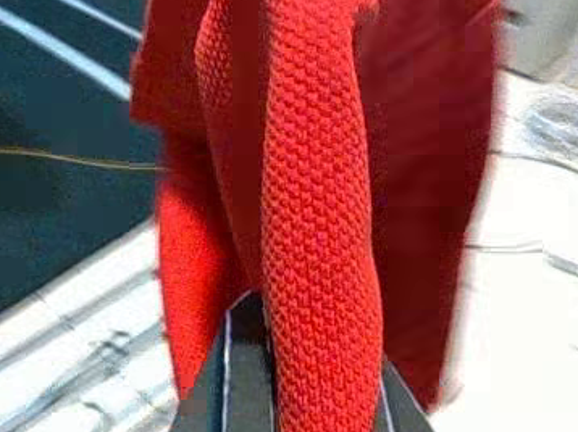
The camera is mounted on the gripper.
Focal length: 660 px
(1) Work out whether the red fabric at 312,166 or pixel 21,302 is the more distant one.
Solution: Pixel 21,302 is further away.
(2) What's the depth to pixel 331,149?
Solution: 7.3 cm or so.
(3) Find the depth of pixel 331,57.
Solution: It's 7.5 cm away.
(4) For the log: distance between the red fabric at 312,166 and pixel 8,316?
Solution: Roughly 123.7 cm in a straight line.
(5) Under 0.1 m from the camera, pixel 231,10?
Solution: yep
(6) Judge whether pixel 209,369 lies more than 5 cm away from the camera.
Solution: yep
